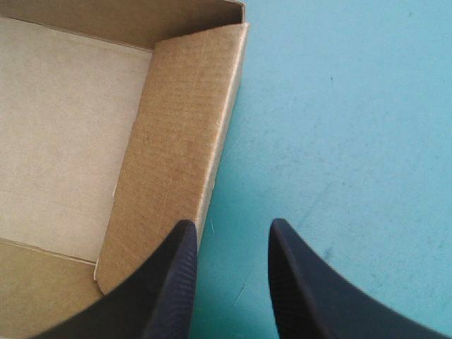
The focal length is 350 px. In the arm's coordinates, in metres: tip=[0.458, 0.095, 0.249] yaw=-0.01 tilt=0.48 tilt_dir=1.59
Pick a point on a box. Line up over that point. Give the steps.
Box: at (118, 90)
Where the gripper would land: (228, 214)
Gap right in the picture ≈ -0.092 m
Gap up in the picture ≈ 0.101 m
Picture right, in the arm's axes = (cos(yaw), sin(yaw)) = (cos(-0.01), sin(-0.01)) = (1.000, -0.010)
Picture up, in the arm's axes = (-sin(yaw), cos(yaw)) = (0.010, 1.000)
Move = gap right × picture right + gap up × picture up = -0.092 × (1.000, -0.010) + 0.101 × (0.010, 1.000) = (-0.091, 0.102) m
New position = tip + move = (0.458, 0.095) + (-0.091, 0.102) = (0.367, 0.197) m
Distance to move = √((-0.091)² + 0.102²) = 0.137 m
Already lined up (within 0.02 m)? 0.137 ≥ 0.02, so no
